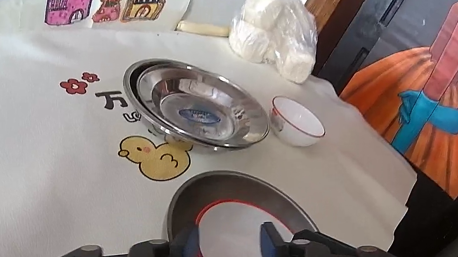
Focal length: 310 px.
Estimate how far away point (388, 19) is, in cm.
81.9
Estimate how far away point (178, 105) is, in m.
0.35
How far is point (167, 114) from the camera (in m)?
0.33
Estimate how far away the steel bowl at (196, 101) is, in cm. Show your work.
Actual size ≈ 15.6 cm
Edge pixels: (143, 71), (262, 139)
Apparent size = √((262 − 143)² + (139 − 71)²) = 137 px
Distance = focal length × actual size ÷ apparent size = 310 × 15.6 ÷ 137 = 35.3 cm
